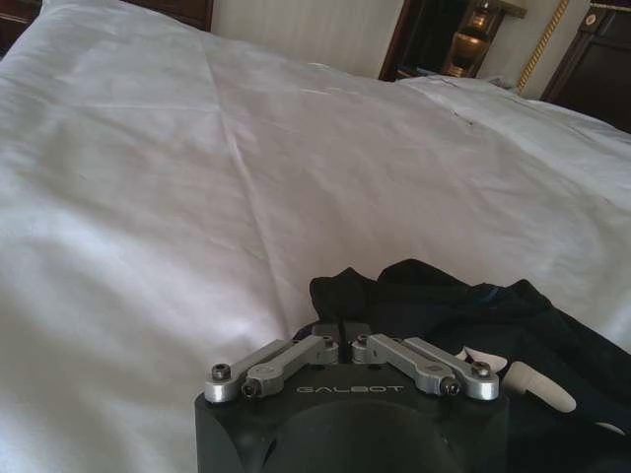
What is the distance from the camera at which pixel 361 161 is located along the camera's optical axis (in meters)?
0.575

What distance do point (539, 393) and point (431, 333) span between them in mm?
65

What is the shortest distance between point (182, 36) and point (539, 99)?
1854mm

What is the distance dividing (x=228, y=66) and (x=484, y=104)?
32.92 inches

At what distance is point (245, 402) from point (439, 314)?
0.158m

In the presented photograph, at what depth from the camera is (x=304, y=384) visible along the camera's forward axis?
13.1cm

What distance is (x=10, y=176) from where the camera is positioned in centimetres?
31.2

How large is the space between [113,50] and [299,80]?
38.8cm

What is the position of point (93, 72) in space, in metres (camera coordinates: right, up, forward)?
(-0.348, 0.263, 0.598)

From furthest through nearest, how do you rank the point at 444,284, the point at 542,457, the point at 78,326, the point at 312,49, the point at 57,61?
1. the point at 312,49
2. the point at 57,61
3. the point at 444,284
4. the point at 78,326
5. the point at 542,457

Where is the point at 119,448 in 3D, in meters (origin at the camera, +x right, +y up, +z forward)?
(-0.086, -0.091, 0.168)

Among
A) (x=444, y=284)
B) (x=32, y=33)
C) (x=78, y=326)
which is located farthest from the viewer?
(x=32, y=33)

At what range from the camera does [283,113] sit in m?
0.659

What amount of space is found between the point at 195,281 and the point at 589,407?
0.247m

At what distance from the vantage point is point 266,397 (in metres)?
0.122

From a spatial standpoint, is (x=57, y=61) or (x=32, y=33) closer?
(x=57, y=61)

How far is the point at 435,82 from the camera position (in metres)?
1.570

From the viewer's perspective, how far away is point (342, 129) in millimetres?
686

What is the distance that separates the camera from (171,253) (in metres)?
0.282

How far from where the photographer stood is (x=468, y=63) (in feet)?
7.427

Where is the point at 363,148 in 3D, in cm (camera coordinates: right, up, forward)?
(7.4, 15.1, 62.8)

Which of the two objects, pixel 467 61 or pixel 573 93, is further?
pixel 467 61
